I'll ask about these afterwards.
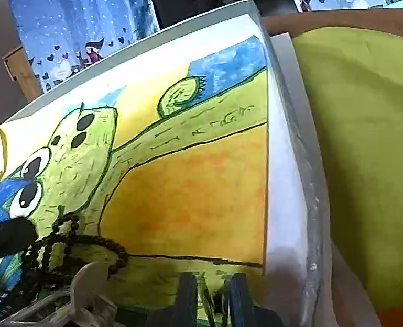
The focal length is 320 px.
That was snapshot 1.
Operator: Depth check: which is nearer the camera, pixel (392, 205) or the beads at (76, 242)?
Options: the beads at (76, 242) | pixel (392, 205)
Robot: pixel (392, 205)
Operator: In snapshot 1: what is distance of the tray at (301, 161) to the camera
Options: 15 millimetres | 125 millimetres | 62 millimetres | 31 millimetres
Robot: 125 millimetres
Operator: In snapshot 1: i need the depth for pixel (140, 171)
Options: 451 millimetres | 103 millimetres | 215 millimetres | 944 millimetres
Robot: 215 millimetres
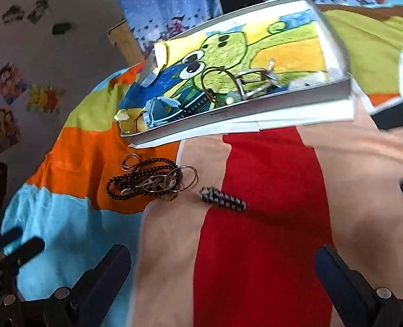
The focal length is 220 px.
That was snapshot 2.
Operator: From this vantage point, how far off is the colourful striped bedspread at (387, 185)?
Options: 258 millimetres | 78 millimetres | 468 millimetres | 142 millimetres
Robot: 142 millimetres
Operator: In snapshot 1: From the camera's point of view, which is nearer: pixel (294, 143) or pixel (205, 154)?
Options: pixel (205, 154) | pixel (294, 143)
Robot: pixel (294, 143)
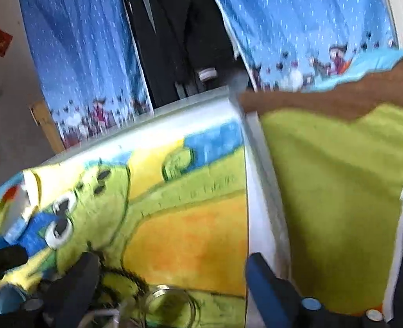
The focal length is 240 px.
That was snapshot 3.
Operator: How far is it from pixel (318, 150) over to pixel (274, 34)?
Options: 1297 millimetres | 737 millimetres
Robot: 737 millimetres
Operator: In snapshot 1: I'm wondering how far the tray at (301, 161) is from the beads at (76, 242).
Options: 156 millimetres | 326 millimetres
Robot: 156 millimetres
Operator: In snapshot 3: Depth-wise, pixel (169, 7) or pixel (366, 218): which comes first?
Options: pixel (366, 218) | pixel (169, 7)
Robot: pixel (366, 218)
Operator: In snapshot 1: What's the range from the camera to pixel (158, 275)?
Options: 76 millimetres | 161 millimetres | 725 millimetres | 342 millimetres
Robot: 161 millimetres
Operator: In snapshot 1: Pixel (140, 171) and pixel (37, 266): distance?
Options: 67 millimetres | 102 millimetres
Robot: 102 millimetres
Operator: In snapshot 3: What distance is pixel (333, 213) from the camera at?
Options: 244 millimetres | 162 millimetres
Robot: 162 millimetres
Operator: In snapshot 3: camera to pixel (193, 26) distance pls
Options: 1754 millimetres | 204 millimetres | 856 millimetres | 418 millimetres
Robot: 856 millimetres
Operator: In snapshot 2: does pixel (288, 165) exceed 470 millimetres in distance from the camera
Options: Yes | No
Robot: No
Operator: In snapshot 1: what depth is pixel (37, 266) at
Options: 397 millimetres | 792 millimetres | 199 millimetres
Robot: 199 millimetres
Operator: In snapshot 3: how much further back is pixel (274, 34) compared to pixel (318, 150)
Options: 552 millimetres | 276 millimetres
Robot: 552 millimetres
